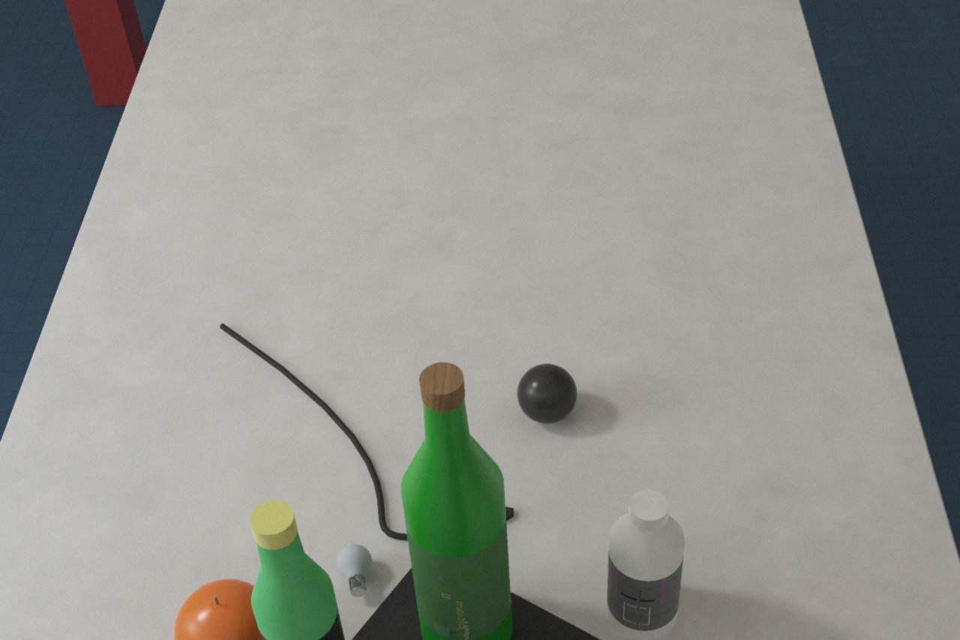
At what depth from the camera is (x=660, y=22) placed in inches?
68.59

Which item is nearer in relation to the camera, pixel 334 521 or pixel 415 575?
pixel 415 575

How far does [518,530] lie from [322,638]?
0.255 meters

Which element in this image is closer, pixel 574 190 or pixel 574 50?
pixel 574 190

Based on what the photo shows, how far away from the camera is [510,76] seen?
1669mm

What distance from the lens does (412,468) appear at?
0.944 metres

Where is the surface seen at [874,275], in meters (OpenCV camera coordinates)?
(0.412, -0.047, 1.371)

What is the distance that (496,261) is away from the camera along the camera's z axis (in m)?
1.416

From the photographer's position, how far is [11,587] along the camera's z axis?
1.142 meters

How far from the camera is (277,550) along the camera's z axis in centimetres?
89.5

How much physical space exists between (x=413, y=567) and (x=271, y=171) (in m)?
0.683

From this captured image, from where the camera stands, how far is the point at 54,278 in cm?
254.2

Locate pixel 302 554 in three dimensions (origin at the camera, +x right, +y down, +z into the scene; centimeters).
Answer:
(-12.4, 16.4, 91.9)

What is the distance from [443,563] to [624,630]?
194 mm

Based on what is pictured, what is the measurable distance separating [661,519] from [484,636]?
0.175m

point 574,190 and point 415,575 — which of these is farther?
point 574,190

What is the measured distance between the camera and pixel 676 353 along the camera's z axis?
1304mm

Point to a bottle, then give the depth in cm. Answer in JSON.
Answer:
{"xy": [290, 581], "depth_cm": 92.0}
